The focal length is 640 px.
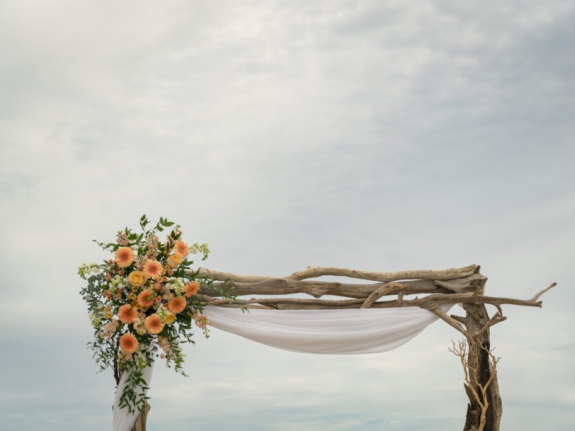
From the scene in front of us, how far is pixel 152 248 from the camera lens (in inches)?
189

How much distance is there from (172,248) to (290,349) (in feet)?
3.96

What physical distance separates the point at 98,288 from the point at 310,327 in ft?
5.39

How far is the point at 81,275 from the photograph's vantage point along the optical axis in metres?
4.85

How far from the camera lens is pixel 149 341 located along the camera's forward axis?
15.6 ft

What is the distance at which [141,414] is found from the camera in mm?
4833

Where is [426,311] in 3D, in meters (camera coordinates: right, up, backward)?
(1.11, -0.77, -5.12)

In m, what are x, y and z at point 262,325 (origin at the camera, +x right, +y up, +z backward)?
(-0.19, -0.85, -4.95)

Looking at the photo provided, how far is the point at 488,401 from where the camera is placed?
506 centimetres

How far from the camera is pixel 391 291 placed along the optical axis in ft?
16.8

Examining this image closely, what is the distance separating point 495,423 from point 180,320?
2.58 metres

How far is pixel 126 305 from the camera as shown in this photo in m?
4.67

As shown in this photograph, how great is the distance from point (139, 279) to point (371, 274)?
1812 mm

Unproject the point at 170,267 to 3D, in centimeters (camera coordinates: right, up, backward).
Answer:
(-87, -38, -478)

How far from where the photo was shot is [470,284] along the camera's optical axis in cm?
516

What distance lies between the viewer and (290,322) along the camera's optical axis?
5.00m

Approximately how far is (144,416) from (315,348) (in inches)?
55.0

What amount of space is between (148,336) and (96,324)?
39 cm
